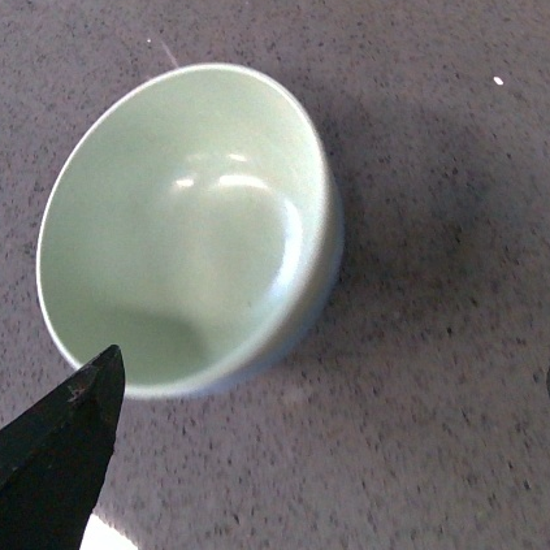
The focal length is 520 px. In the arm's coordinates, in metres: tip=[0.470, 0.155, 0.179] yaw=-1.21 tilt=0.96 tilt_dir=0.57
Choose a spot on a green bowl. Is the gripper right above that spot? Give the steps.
Green bowl: pixel (178, 225)
Where the gripper would land: (390, 420)
Gap right in the picture ≈ -0.103 m
Gap up in the picture ≈ 0.099 m
Picture right, in the arm's axes = (cos(yaw), sin(yaw)) = (cos(-1.21), sin(-1.21)) = (0.353, -0.936)
Picture up, in the arm's axes = (-sin(yaw), cos(yaw)) = (0.936, 0.353)
Move = gap right * picture right + gap up * picture up = -0.103 * (0.353, -0.936) + 0.099 * (0.936, 0.353) = (0.056, 0.131) m
New position = tip + move = (0.470, 0.155) + (0.056, 0.131) = (0.526, 0.286) m
Distance to move = sqrt(0.056^2 + 0.131^2) = 0.142 m
Lined up (within 0.02 m)? 0.142 >= 0.02, so no
